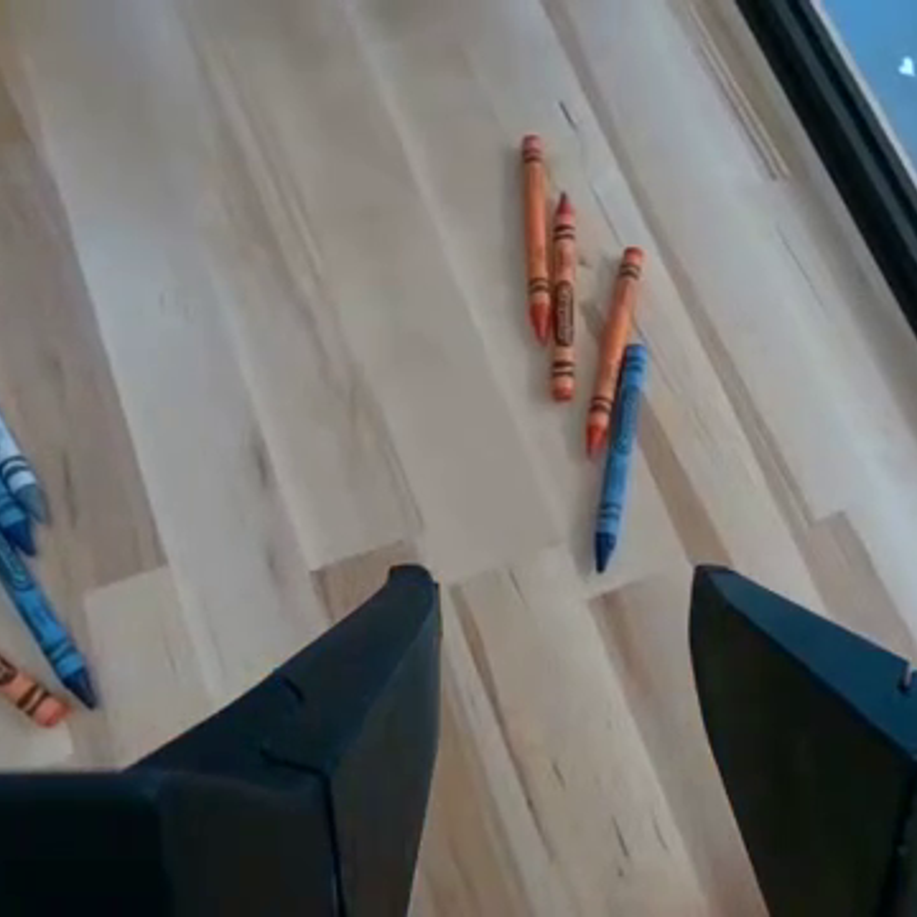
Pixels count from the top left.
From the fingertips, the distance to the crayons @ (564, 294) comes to 9.4 in.
